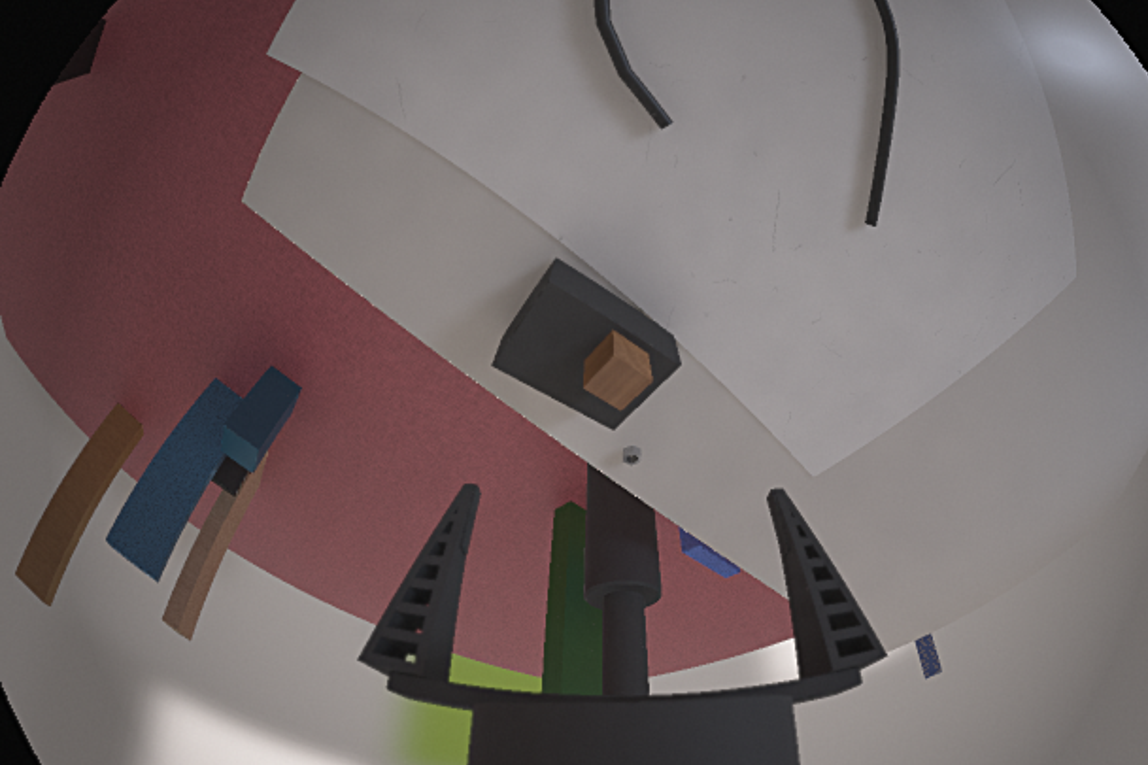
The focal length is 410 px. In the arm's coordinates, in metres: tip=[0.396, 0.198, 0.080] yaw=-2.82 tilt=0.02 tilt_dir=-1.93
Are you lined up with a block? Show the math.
Block: at (616, 371)
Going straight down, the gripper lands at: (621, 386)
Gap right in the picture ≈ -0.003 m
Gap up in the picture ≈ 0.008 m
Picture right, in the arm's axes = (cos(yaw), sin(yaw)) = (cos(-2.82), sin(-2.82)) = (-0.949, -0.316)
Picture up, in the arm's axes = (-sin(yaw), cos(yaw)) = (0.316, -0.949)
Move = gap right · picture right + gap up · picture up = -0.003 · (-0.949, -0.316) + 0.008 · (0.316, -0.949) = (0.005, -0.007) m
Goal = tip + move = (0.396, 0.198) + (0.005, -0.007) = (0.401, 0.191) m
Length of the move = √(0.005² + (-0.007)²) = 0.009 m
Lined up (within 0.02 m)? 0.009 < 0.02, so yes
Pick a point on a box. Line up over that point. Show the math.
Box: at (573, 337)
Going straight down, the gripper lands at: (621, 386)
Gap right in the picture ≈ -0.023 m
Gap up in the picture ≈ 0.013 m
Picture right, in the arm's axes = (cos(yaw), sin(yaw)) = (cos(-2.82), sin(-2.82)) = (-0.949, -0.316)
Picture up, in the arm's axes = (-sin(yaw), cos(yaw)) = (0.316, -0.949)
Move = gap right · picture right + gap up · picture up = -0.023 · (-0.949, -0.316) + 0.013 · (0.316, -0.949) = (0.026, -0.005) m
Goal = tip + move = (0.396, 0.198) + (0.026, -0.005) = (0.422, 0.193) m
Length of the move = √(0.026² + (-0.005)²) = 0.026 m
Lined up before the move (within 0.02 m)? 0.026 ≥ 0.02, so no
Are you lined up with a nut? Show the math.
Nut: at (631, 456)
Going straight down, the gripper lands at: (621, 386)
Gap right in the picture ≈ 0.016 m
Gap up in the picture ≈ -0.105 m
Picture right, in the arm's axes = (cos(yaw), sin(yaw)) = (cos(-2.82), sin(-2.82)) = (-0.949, -0.316)
Picture up, in the arm's axes = (-sin(yaw), cos(yaw)) = (0.316, -0.949)
Move = gap right · picture right + gap up · picture up = 0.016 · (-0.949, -0.316) + (-0.105) · (0.316, -0.949) = (-0.048, 0.095) m
Goal = tip + move = (0.396, 0.198) + (-0.048, 0.095) = (0.348, 0.293) m
Length of the move = √((-0.048)² + 0.095²) = 0.106 m
Lined up (within 0.02 m)? 0.106 ≥ 0.02, so no
